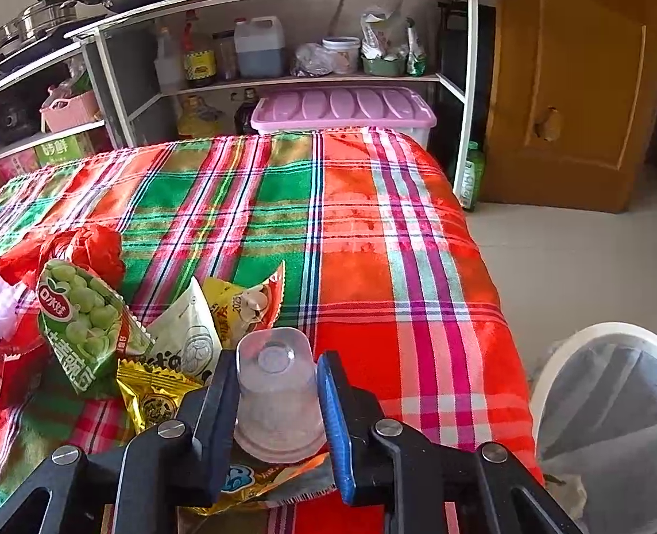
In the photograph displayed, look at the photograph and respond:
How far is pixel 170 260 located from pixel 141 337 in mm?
106

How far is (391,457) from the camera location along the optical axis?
0.07 meters

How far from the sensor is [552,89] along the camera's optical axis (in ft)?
2.79

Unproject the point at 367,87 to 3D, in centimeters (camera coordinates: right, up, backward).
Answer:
(15.2, 61.1, -110.1)

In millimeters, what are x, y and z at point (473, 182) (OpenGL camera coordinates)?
(466, 264, -1037)

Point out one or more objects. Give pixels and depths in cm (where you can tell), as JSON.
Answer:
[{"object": "white liner", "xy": [622, 463]}, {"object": "pink-lidded box", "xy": [340, 109], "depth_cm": 95.3}, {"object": "gold wrapper", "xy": [152, 394], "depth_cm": 11.2}, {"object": "wooden door", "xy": [565, 61]}, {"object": "upside-down clear plastic cup", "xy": [275, 394]}, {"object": "green pea snack packet", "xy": [82, 318], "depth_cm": 12.1}]

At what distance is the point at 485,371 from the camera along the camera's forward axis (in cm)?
15.6

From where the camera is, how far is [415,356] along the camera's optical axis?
164 millimetres

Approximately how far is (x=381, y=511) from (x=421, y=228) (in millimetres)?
176

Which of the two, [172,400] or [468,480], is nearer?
[468,480]

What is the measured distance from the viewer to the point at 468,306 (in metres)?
0.19

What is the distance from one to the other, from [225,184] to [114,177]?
0.13 meters

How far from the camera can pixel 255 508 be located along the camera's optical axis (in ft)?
0.37

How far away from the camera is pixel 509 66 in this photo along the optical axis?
2.729 ft

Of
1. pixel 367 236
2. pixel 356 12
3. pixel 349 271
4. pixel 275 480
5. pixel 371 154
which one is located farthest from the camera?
pixel 356 12

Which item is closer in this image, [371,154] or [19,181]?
[371,154]

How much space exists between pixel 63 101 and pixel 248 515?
3.746ft

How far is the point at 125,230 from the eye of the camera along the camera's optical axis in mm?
250
